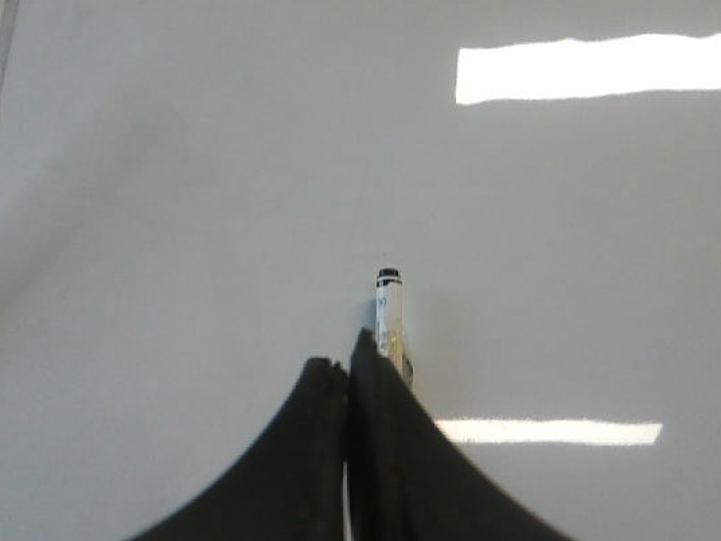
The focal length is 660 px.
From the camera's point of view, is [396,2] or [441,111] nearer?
[441,111]

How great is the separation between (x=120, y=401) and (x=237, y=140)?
188 mm

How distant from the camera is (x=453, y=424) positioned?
39.1cm

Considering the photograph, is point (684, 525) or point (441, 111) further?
point (441, 111)

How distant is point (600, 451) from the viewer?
38.3 centimetres

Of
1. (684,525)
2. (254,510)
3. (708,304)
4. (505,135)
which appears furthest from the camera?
(505,135)

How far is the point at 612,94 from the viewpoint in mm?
455

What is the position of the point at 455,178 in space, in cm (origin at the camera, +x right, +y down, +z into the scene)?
(6.3, -6.2, 44.1)

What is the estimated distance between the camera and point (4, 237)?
0.440 m

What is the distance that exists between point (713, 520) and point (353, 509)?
33.9 cm

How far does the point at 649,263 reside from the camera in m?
0.417

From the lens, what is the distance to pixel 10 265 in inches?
17.06

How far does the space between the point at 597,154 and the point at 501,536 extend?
1.359 ft

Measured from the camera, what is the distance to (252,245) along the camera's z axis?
0.431m

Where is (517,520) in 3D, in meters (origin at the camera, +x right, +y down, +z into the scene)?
(0.017, 0.027, 0.072)

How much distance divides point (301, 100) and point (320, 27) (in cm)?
6.2

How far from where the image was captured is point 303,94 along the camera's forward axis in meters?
0.466

